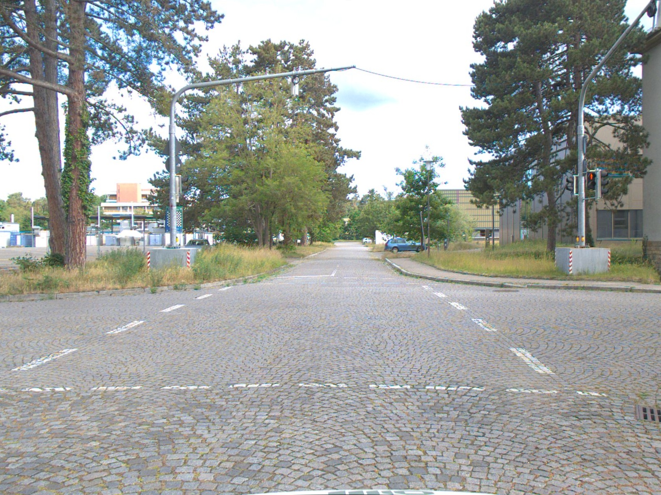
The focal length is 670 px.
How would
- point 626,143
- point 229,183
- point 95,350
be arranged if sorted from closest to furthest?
point 95,350, point 626,143, point 229,183

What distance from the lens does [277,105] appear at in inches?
2178

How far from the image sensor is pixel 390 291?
58.9 ft

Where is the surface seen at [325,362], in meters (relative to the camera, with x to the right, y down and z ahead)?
(-0.06, 1.29, 7.82)

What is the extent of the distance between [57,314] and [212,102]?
50392 mm

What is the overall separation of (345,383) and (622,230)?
6249 centimetres

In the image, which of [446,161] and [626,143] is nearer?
[626,143]

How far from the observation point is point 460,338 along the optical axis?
9.60 metres

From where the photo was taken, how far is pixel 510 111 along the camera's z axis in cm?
3582

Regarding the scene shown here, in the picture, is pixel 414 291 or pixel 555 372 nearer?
pixel 555 372

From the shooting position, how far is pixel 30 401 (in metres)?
6.40

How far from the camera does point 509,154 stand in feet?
131

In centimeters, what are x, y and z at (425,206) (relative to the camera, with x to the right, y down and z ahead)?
(686, -287, 4806)

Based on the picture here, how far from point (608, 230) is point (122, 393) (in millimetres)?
63018

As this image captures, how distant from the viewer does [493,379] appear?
7000mm

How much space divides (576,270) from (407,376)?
17.3 metres

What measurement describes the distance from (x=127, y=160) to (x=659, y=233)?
28.6 metres

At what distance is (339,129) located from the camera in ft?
211

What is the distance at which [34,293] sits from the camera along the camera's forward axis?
17.8 metres

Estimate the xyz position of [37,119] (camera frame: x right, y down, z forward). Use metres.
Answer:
(-9.94, -4.14, 22.89)

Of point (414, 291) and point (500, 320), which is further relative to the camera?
point (414, 291)

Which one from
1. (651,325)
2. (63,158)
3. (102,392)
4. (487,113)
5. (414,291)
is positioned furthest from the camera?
(487,113)

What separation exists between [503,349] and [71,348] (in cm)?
589
